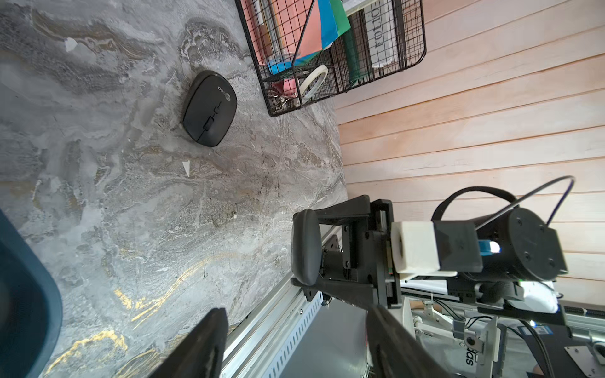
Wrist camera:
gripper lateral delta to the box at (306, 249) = 0.7 cm to the right
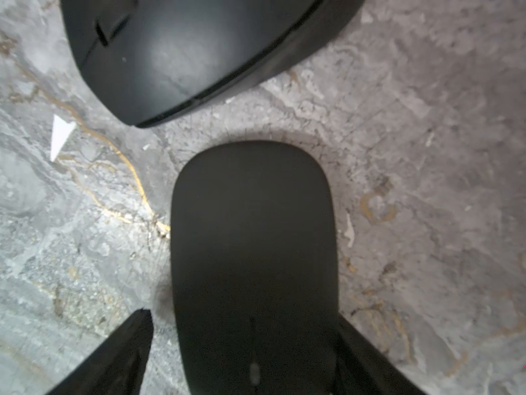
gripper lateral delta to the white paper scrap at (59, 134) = 7.5 cm to the left
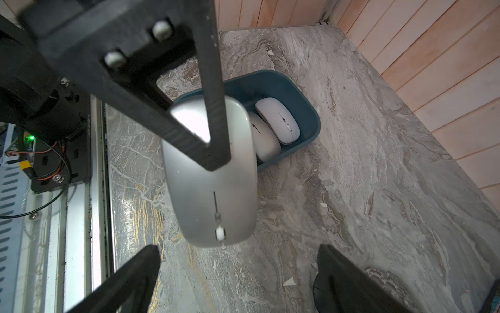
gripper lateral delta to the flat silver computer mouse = 1.9 cm to the left
